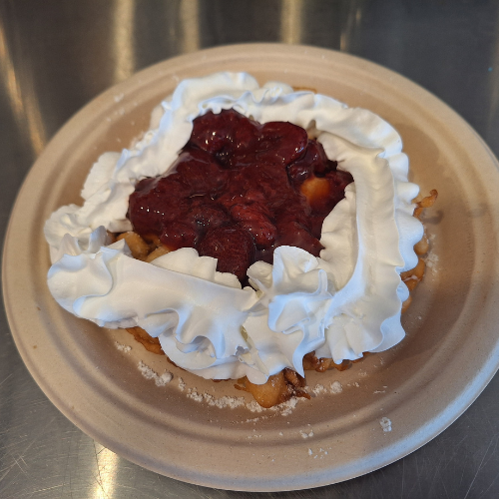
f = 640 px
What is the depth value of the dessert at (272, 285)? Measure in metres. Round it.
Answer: About 0.26 metres.
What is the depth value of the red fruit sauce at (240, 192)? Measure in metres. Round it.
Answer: About 0.30 metres.
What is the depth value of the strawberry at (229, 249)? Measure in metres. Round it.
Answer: About 0.28 metres.
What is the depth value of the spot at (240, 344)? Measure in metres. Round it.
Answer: About 0.27 metres.
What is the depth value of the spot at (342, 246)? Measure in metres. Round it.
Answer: About 0.28 metres.
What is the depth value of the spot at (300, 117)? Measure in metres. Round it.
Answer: About 0.33 metres.
